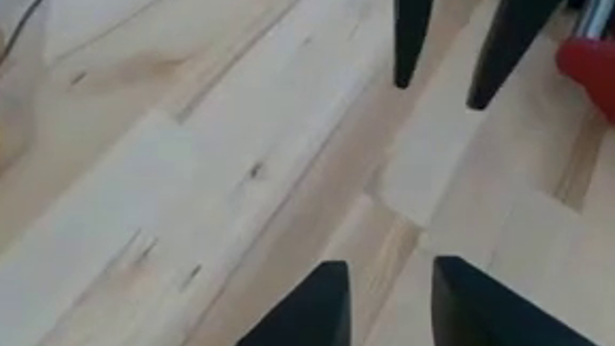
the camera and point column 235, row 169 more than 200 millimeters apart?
yes
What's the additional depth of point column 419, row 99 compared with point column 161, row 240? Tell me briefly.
Around 108 millimeters deeper.
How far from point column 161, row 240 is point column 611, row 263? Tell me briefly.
That's roughly 280 millimeters.
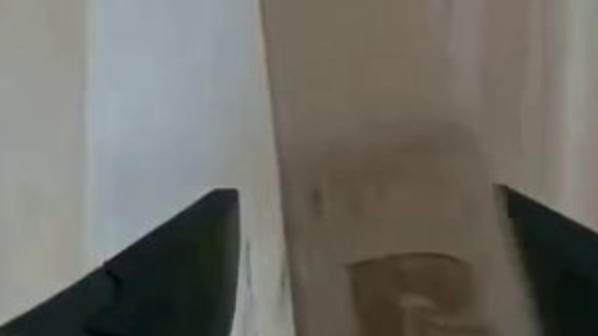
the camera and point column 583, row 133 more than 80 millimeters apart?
yes
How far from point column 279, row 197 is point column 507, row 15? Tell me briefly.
That's roughly 79 millimeters.
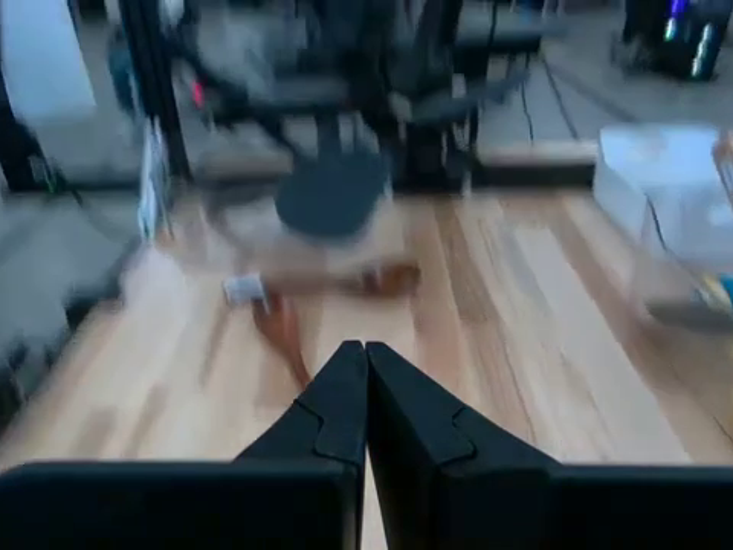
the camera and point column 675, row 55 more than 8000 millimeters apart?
no
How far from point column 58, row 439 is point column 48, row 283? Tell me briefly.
That's roughly 2085 millimeters.
